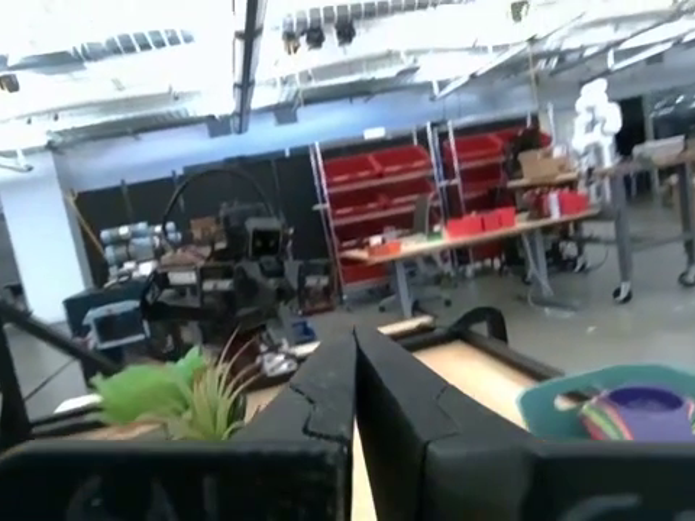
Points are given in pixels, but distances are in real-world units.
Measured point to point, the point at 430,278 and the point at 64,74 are 3.43 metres apart.
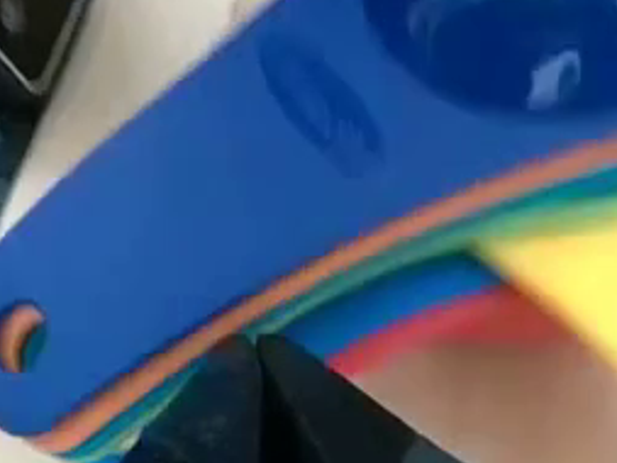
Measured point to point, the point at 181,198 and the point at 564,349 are 0.09 metres apart.
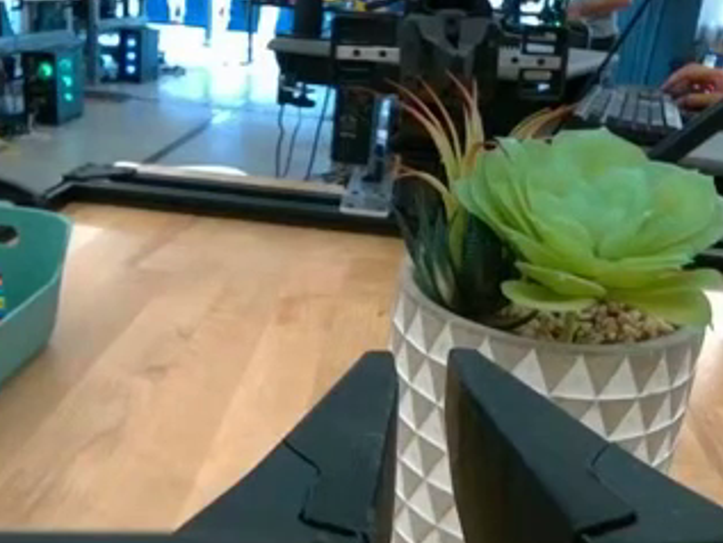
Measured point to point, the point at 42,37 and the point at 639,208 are 4.95 metres apart.
